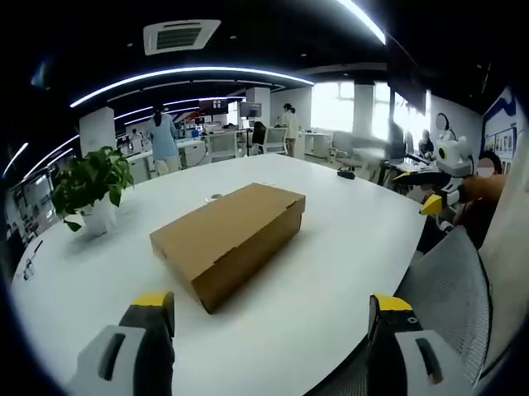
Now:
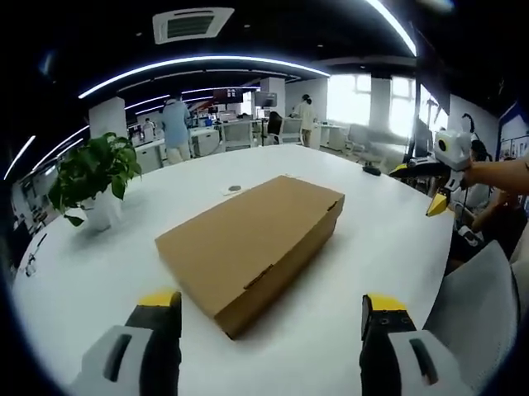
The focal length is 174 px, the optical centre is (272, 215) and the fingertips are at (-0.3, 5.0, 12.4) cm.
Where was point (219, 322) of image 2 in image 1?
[195, 288]
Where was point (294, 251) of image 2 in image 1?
[256, 240]
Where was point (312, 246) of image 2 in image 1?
[276, 238]
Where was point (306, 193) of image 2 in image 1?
[271, 196]
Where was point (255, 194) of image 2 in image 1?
[229, 199]
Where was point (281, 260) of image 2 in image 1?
[243, 245]
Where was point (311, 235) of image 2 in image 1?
[271, 228]
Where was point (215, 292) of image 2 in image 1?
[193, 265]
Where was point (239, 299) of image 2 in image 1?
[210, 272]
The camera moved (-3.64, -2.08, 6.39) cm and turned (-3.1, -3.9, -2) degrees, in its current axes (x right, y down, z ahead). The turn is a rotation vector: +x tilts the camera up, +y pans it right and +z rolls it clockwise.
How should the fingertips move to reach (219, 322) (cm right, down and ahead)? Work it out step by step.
In image 1: (195, 288)
Lens distortion: too large to triangulate
Estimated depth ~ 13.5 cm
Right of the camera ~ -4.9 cm
Down from the camera ~ 10.0 cm
From the fingertips = (right, down, depth) - fingertips = (-4.9, 10.0, 13.5) - (-0.3, 5.0, 12.4) = (-4.6, 5.0, 1.1) cm
Would the fingertips close on that exact spot? no
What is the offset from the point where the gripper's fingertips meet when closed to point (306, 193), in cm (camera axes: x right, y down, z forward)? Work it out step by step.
In image 1: (271, 196)
Lens distortion: small
Without the rotation = (271, 196) rotated by (3.1, 3.9, 2) degrees = (284, 187)
Parallax in x = 284 - 306 = -22 px
Pixels from centre = 284 - 272 = 12 px
Depth = (focal length * move right - pixels from centre * move ahead) / parallax = (174 * (-3.64) - 12 * 6.39) / (-22) = (-633.36 - 76.68) / (-22) = -710.04 / (-22) = 32.3 cm
Right of the camera = (x - centre x) * depth / focal length = (306 - 272) * 32.3 / 174 = 6.3 cm
Down from the camera = (y - centre y) * depth / focal length = (193 - 215) * 32.3 / 174 = -4.1 cm
From the fingertips = (right, down, depth) - fingertips = (6.3, -4.1, 32.3) - (-0.3, 5.0, 12.4) = (6.6, -9.1, 19.9) cm
Would the fingertips close on that exact spot? no
